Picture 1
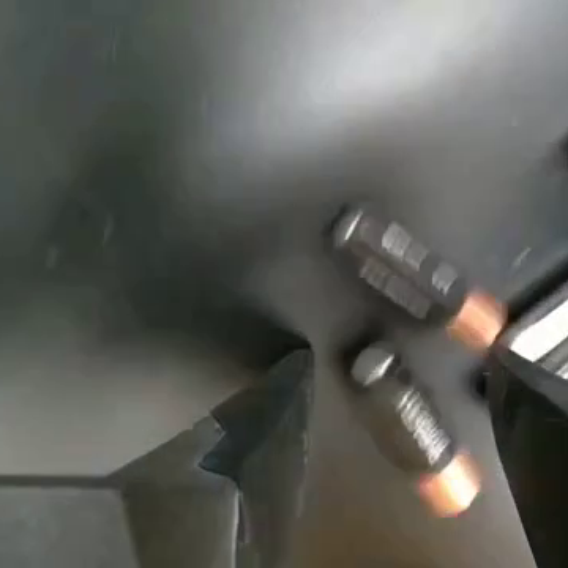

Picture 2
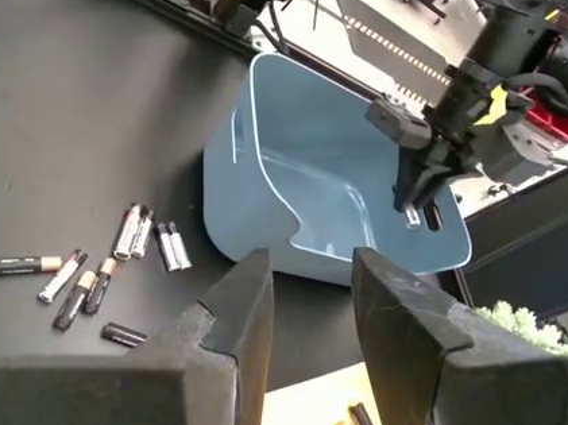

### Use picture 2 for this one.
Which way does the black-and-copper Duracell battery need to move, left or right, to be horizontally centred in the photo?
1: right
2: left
1

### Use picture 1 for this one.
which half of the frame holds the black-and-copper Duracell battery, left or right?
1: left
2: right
2

